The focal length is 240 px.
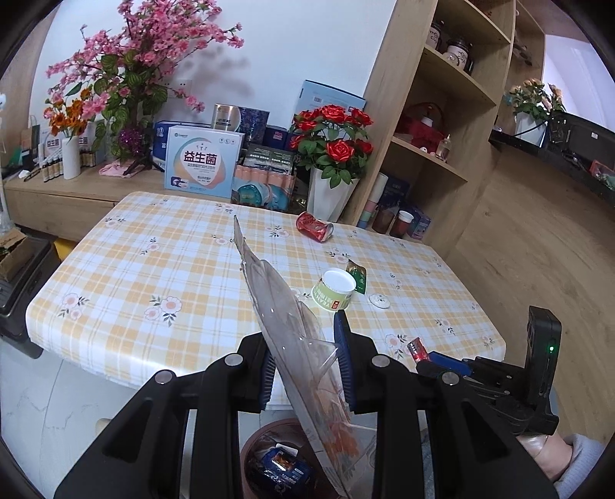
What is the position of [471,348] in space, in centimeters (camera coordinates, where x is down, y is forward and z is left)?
(24.3, 47.0, -43.0)

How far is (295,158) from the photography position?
860 mm

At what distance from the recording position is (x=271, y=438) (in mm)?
557

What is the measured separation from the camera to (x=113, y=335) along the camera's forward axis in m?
0.261

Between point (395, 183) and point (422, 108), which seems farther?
point (395, 183)

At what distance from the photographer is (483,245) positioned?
2.597ft

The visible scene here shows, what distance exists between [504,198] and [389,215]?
528 mm

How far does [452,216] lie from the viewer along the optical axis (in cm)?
86.7

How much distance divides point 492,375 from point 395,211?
1.050 metres

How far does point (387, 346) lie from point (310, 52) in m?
1.115

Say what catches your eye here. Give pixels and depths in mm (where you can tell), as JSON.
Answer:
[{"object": "small tub", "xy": [333, 290], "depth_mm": 447}, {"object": "green sachet", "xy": [358, 275]}, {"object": "clear plastic package", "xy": [285, 326]}, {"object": "small white round lid", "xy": [379, 301], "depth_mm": 516}, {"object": "crushed red can", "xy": [314, 227], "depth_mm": 671}]

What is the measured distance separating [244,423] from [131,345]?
0.547 metres

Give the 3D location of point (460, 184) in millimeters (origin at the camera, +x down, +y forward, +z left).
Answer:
(-297, 813, -651)

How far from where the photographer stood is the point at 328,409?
8.8cm

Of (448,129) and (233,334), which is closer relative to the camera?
(233,334)

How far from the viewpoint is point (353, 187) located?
0.796 metres

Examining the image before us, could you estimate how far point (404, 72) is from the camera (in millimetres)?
553

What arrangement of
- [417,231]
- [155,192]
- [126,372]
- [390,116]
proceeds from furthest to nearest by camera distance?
[417,231], [155,192], [390,116], [126,372]
